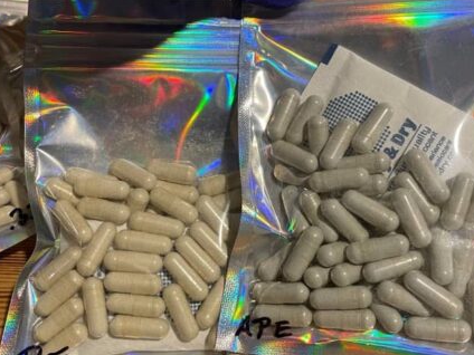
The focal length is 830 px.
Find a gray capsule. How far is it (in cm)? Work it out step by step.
Position in the image: (438, 329)
Endpoints: (405, 326), (471, 333)
Apparent span = √((471 - 405)² + (333 - 326)²) = 66 px
Actual span ≈ 1.9 cm
Depth = focal length · actual span / apparent span = 830 · 1.9 / 66 = 23.9 cm
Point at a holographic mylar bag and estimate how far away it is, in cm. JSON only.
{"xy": [132, 122], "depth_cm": 28.4}
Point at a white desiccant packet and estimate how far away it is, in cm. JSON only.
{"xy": [409, 115], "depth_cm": 26.1}
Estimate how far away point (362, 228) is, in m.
0.255
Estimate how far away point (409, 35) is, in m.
0.264
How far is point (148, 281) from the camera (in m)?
0.261
